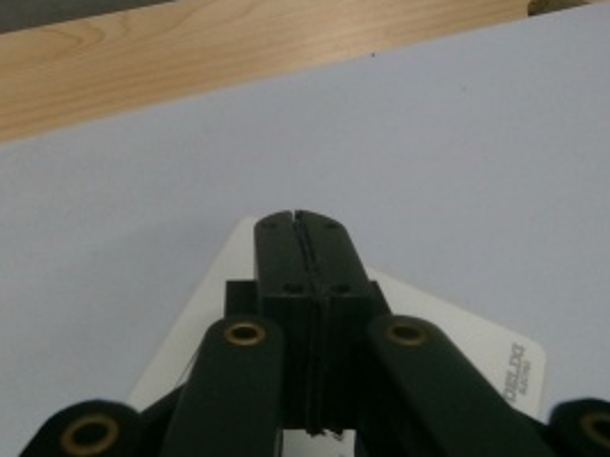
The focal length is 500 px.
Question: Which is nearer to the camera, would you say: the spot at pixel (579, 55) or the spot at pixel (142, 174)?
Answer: spot at pixel (142, 174)

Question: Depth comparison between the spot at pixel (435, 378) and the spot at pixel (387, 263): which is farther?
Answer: spot at pixel (387, 263)

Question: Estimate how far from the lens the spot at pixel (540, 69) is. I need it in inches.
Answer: 9.2

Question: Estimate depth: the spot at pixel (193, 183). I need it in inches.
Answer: 6.8

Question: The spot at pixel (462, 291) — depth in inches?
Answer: 6.5

